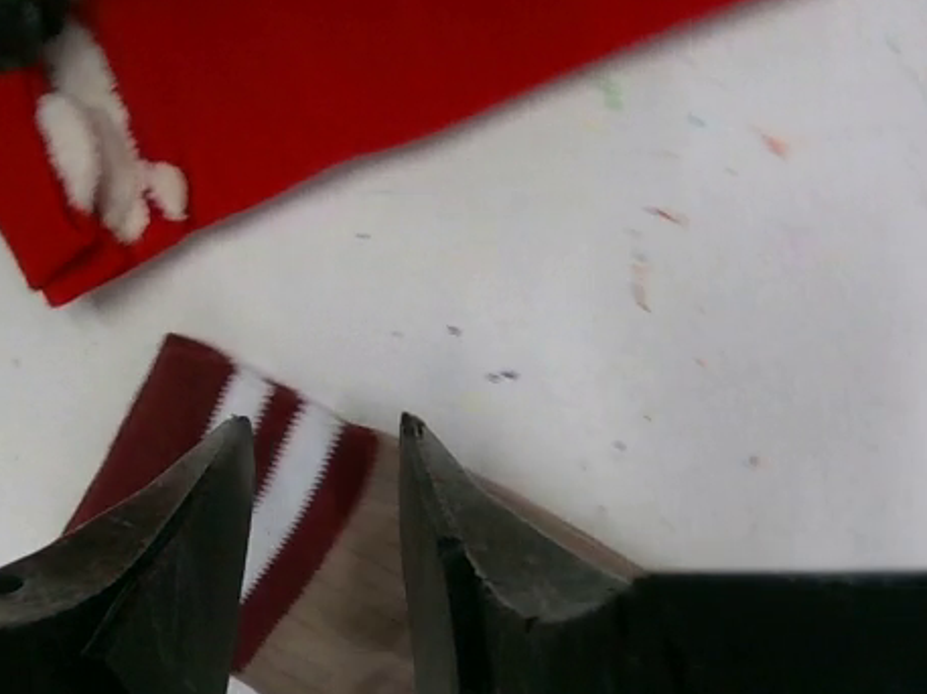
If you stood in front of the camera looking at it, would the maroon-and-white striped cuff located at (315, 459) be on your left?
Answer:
no
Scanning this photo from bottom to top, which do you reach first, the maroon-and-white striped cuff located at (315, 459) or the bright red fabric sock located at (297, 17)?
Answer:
the maroon-and-white striped cuff
